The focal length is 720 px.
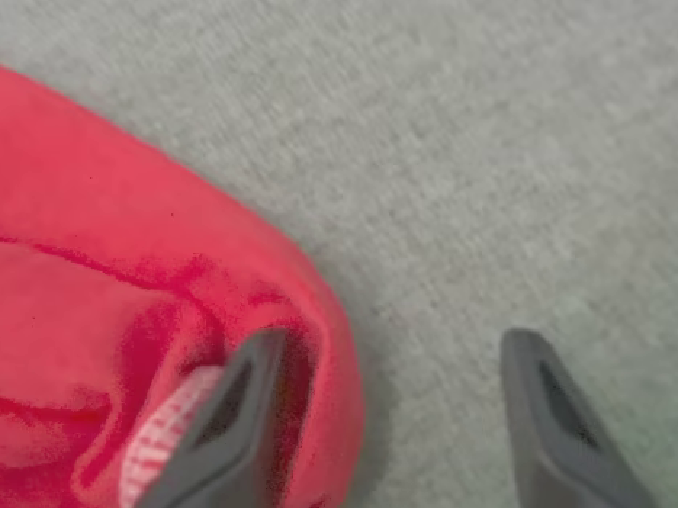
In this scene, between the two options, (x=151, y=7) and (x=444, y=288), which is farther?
(x=151, y=7)

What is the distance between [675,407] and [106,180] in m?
0.11

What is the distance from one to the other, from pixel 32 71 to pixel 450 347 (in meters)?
0.12

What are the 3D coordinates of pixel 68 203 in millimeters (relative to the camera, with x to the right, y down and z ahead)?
(-52, -10, 143)

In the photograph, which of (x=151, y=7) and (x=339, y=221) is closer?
(x=339, y=221)

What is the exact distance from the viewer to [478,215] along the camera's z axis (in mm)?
135

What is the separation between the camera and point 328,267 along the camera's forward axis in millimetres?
136

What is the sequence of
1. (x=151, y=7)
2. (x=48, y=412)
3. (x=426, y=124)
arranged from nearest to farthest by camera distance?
(x=48, y=412) < (x=426, y=124) < (x=151, y=7)

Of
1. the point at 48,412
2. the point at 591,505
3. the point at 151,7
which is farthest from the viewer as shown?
the point at 151,7

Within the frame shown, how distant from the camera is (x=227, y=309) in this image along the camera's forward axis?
127mm

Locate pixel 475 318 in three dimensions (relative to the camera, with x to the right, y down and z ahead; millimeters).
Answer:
(24, 12, 125)

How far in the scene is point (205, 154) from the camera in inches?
6.09

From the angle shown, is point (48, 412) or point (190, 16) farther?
point (190, 16)

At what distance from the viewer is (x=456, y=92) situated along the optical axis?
0.15 m

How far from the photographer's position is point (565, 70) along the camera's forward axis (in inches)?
5.70

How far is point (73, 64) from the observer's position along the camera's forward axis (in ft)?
0.57

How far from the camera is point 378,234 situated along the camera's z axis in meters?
0.14

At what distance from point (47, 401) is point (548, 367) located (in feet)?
0.27

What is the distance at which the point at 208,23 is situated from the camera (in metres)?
0.17

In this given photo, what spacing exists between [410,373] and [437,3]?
85mm

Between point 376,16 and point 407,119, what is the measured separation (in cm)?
2.9

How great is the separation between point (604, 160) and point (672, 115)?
0.054 ft

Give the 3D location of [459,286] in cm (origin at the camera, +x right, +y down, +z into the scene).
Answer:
(2.2, 0.6, 12.9)
